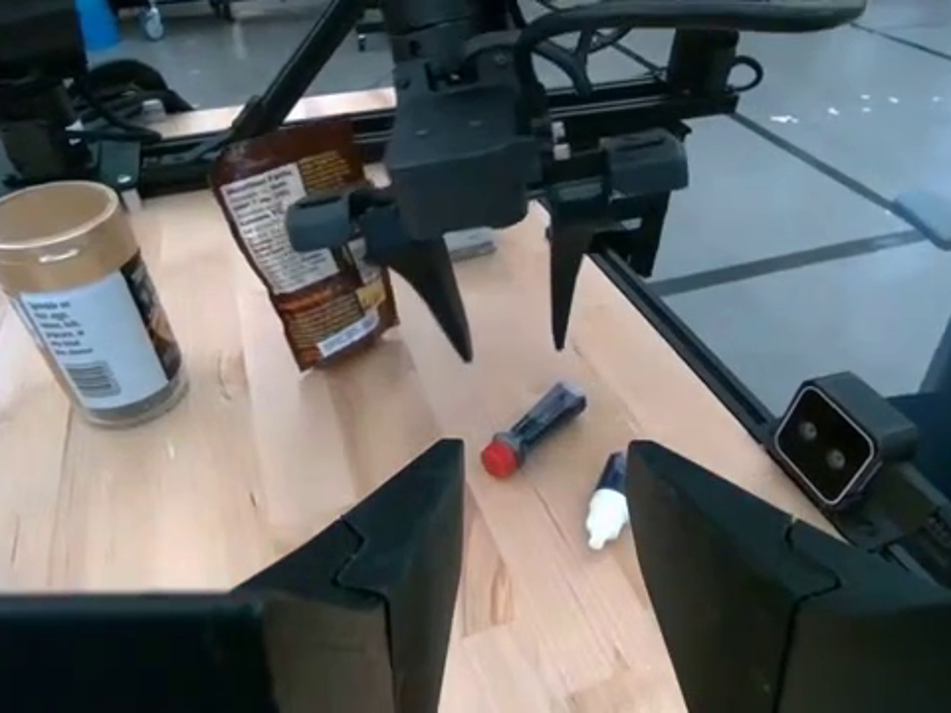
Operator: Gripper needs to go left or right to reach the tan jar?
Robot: left
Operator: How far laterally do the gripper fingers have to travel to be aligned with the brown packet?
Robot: left 9.3 centimetres
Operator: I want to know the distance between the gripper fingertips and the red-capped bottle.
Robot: 21.6 centimetres
